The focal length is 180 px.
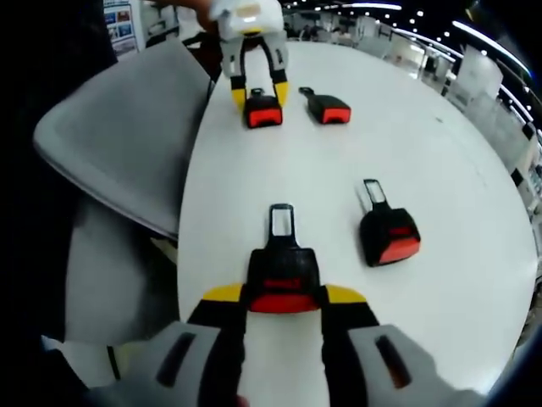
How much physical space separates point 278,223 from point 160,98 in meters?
0.251

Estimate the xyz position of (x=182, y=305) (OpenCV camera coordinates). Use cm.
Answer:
(-7.9, 8.2, 11.9)

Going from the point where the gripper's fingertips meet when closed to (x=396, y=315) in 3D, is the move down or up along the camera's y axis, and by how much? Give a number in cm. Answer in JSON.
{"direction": "down", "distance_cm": 3.2}

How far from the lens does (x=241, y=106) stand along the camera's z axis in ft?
0.776

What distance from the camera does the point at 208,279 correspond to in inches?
5.22

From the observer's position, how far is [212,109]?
283 millimetres

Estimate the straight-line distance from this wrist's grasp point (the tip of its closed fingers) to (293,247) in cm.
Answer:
3.5

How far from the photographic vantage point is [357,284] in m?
0.127

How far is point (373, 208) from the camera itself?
0.490ft

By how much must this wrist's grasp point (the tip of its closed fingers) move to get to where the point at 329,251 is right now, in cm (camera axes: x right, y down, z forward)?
(4.0, -2.5, 1.8)

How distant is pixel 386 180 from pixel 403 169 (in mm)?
46

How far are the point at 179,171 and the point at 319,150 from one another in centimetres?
18.6

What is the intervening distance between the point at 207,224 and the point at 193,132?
0.207 meters

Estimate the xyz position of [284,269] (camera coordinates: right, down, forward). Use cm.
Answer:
(0.5, 4.1, 11.4)

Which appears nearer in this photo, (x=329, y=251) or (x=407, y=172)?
(x=329, y=251)

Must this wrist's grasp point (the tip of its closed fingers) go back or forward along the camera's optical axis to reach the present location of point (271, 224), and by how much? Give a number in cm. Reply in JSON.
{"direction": "forward", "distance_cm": 2.6}

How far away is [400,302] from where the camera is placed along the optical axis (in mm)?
113

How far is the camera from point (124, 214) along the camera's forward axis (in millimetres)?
116

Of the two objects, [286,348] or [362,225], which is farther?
[362,225]

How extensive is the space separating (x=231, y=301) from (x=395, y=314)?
13.6 centimetres

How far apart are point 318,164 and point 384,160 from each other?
0.098 m

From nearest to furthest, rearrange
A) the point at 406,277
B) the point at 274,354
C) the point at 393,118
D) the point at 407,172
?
1. the point at 274,354
2. the point at 406,277
3. the point at 407,172
4. the point at 393,118

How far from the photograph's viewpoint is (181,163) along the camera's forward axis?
0.738 feet

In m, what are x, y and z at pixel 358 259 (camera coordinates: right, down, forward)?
(0.070, 0.045, 0.138)

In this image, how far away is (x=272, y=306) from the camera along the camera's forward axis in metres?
0.103

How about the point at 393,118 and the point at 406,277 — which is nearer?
the point at 406,277

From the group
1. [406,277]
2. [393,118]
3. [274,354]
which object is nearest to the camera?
[274,354]
